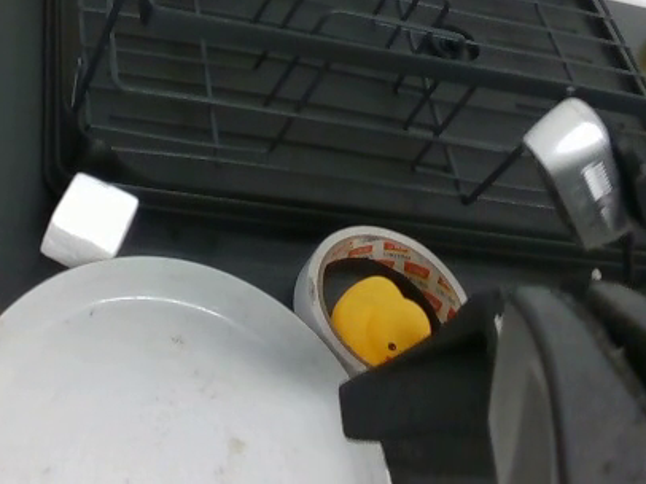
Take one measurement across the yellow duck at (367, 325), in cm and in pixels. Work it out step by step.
True span: about 4.1 cm
Edges: (343, 342), (409, 298)
Apparent span = sqrt((409 - 343)^2 + (342 - 298)^2) = 79 px
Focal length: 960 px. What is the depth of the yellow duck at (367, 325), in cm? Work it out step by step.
Distance = focal length * true span / apparent span = 960 * 4.1 / 79 = 49.8 cm
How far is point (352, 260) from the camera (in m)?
0.528
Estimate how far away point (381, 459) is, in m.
0.433
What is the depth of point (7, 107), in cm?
52.2
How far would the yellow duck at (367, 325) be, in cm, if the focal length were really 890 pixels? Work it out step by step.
Distance = focal length * true span / apparent span = 890 * 4.1 / 79 = 46.2 cm
